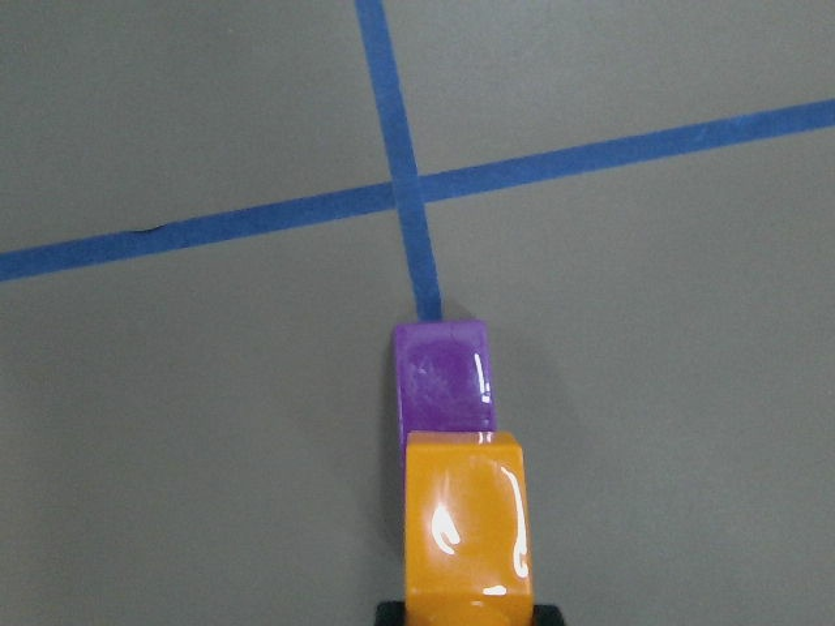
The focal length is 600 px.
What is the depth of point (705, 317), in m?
0.223
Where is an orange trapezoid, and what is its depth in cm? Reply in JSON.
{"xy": [467, 522], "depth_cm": 15.7}
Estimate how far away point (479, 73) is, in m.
0.220
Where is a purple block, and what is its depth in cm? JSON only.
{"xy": [444, 376], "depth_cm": 20.0}
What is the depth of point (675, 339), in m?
0.224
